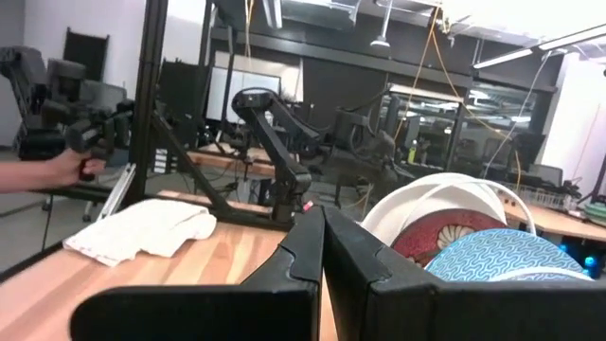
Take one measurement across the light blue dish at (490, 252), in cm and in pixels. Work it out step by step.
Physical span ~ 13.2 cm
Opposite edges: (433, 260), (557, 249)
Span in the image = sqrt((557 - 433)**2 + (260 - 249)**2) = 124 px
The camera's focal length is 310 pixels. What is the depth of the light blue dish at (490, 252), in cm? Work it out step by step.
Distance = focal length * physical span / span in the image = 310 * 13.2 / 124 = 33.0 cm
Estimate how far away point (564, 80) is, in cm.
378.6
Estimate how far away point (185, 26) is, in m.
3.542
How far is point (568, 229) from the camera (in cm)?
216.2
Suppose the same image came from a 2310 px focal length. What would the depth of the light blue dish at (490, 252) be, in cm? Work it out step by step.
Distance = focal length * physical span / span in the image = 2310 * 13.2 / 124 = 245.9 cm
